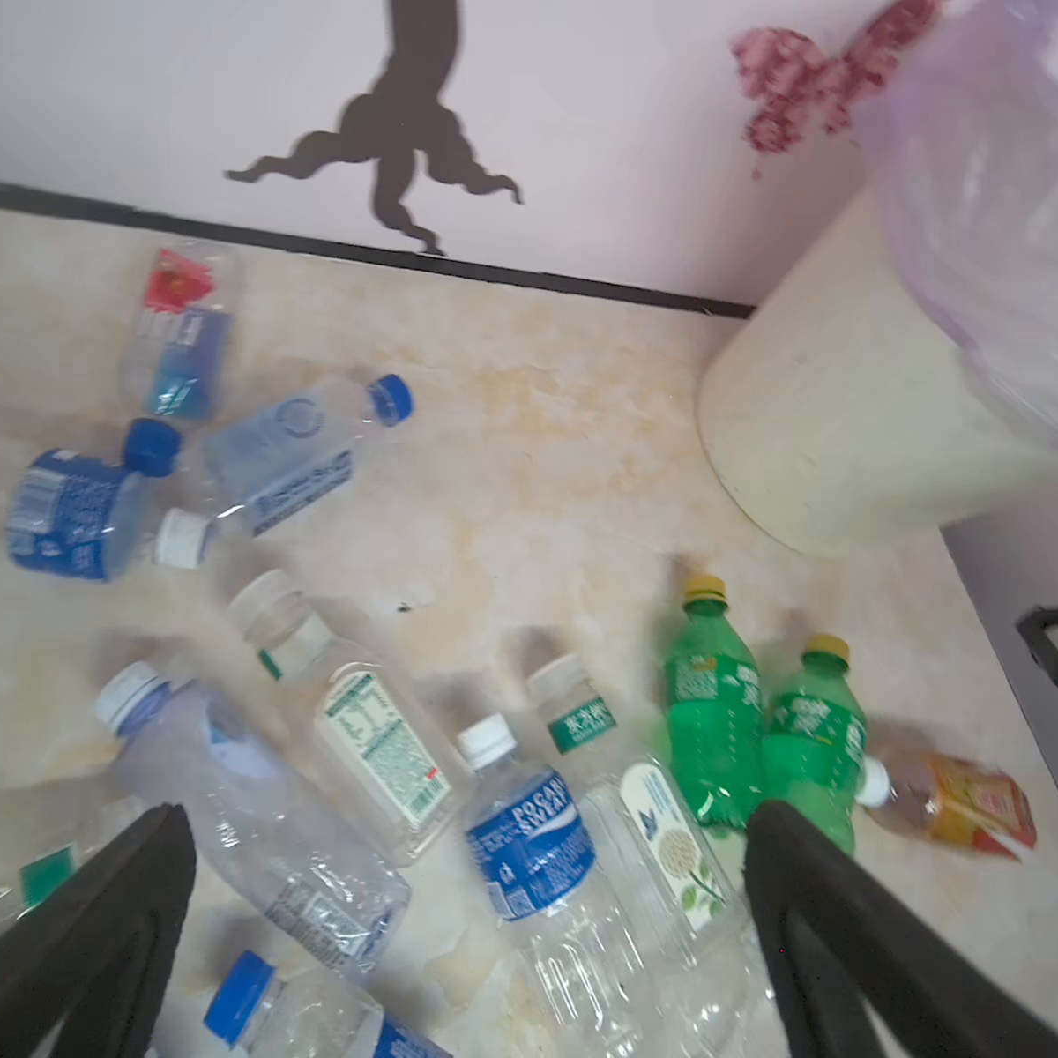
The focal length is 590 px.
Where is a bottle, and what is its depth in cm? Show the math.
Position in the image: (386, 765)
Endpoints: (239, 592), (442, 829)
Apparent size = √((442 - 239)² + (829 - 592)²) = 312 px
True size ≈ 16.0 cm
Depth = focal length · true size / apparent size = 590 · 16.0 / 312 = 30.3 cm
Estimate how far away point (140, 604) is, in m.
0.353
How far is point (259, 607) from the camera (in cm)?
33.0
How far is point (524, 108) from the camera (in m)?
0.479
